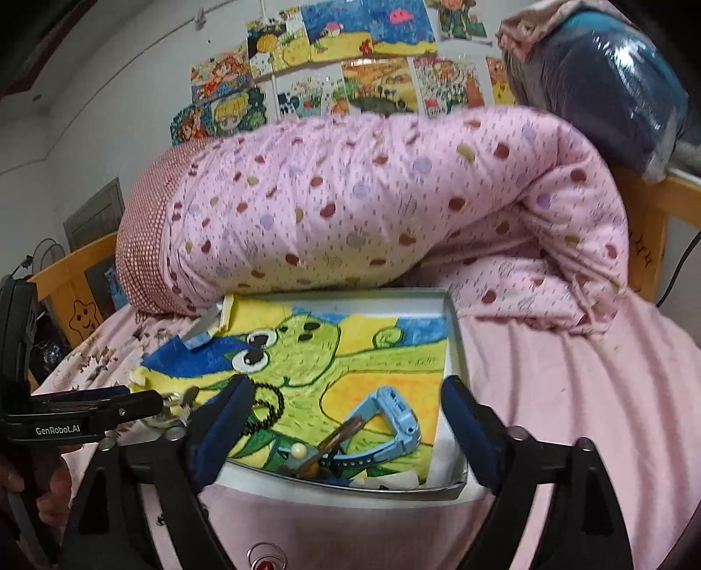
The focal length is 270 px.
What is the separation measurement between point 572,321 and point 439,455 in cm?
21.2

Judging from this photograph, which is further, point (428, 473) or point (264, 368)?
point (264, 368)

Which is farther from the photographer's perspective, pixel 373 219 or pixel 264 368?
pixel 264 368

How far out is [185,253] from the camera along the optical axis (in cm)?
34.6

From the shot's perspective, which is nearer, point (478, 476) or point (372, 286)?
point (478, 476)

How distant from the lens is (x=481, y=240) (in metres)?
0.318

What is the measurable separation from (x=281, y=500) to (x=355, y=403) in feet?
0.370

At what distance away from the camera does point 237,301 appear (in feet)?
1.302

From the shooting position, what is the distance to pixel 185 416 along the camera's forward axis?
0.209 metres

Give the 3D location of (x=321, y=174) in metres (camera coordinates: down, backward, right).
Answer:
(-0.154, -0.292, -0.029)

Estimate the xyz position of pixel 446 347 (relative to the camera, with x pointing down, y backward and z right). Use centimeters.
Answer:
(4.7, -28.0, 11.0)

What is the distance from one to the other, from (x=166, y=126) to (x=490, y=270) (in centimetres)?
140.3

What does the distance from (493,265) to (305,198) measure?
0.243 metres

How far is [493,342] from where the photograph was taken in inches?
10.43

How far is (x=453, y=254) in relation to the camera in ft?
1.090

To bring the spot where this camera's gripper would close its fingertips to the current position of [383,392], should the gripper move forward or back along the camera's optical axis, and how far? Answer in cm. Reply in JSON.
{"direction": "forward", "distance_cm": 6.6}

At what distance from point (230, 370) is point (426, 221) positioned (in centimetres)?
28.4

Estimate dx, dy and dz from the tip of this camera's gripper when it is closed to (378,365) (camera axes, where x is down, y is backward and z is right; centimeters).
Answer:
(2.7, -14.9, 3.4)

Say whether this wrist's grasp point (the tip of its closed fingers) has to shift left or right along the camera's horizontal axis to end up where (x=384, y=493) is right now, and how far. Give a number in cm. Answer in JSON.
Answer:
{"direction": "right", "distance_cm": 2.3}

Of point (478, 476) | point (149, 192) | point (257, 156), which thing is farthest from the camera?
point (149, 192)

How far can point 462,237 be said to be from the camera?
1.069 feet

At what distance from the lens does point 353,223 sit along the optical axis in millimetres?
269

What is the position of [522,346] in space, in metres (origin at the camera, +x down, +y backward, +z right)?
(0.044, -0.242, 0.190)

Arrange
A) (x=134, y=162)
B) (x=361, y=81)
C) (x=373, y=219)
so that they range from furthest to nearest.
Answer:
(x=134, y=162) > (x=361, y=81) > (x=373, y=219)

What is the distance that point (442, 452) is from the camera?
17.8 centimetres

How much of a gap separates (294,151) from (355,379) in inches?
12.10

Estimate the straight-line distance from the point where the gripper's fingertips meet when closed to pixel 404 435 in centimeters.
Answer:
7.7
